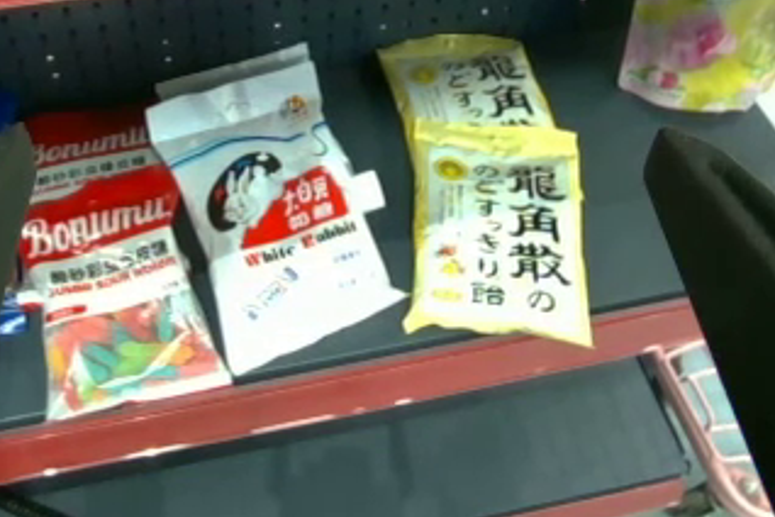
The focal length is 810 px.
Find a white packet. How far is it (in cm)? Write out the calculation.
Position in the image: (242, 135)
Edge pixels: (219, 86), (319, 337)
Span in the image = √((319 - 219)² + (337 - 86)²) = 270 px
Physical span ≈ 20.7 cm
Depth = focal length · physical span / span in the image = 810 · 20.7 / 270 = 62.1 cm
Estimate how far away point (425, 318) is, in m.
0.577
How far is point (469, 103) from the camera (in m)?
0.687
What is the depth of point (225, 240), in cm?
58.9
